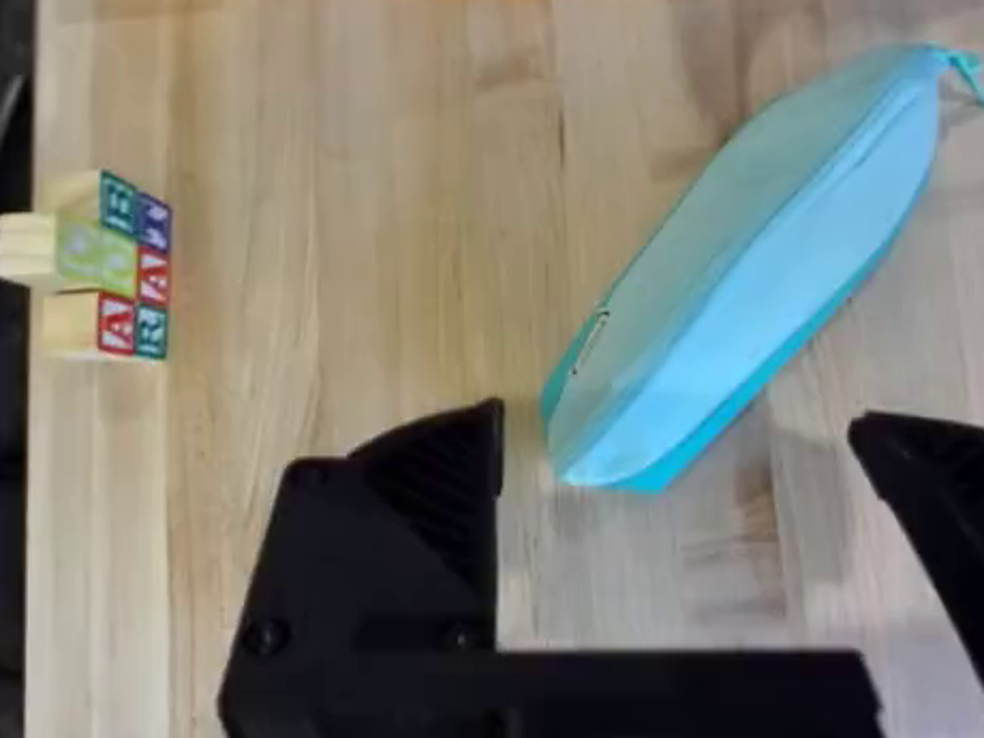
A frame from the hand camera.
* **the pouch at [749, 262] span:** 232 millimetres
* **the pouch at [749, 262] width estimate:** 86 millimetres
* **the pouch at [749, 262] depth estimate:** 291 millimetres
